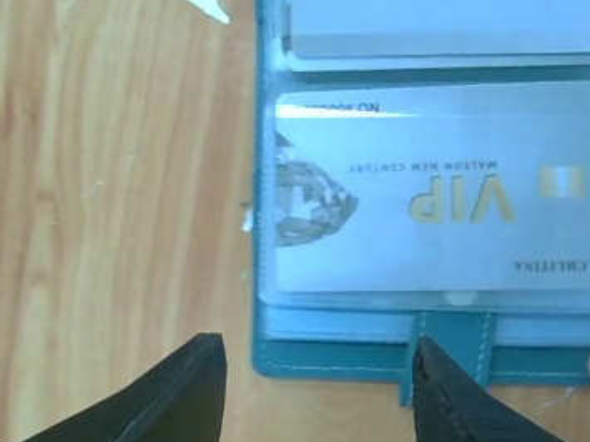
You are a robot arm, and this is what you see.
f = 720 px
How far does the camera sit from pixel (524, 60), in centimetres? 18.6
I want to know how far pixel (163, 200) is from the camera. [centimetres] 21.4
Need depth of pixel (545, 60) from the camera. [centimetres] 18.5
Need depth of pixel (145, 103) from the camera. [centimetres] 21.6
How much distance separates the camera from pixel (439, 113), in centimetres? 18.7
is pixel (479, 407) behind pixel (545, 288) depth-wise
Write 1 for yes and 0 for no. 0
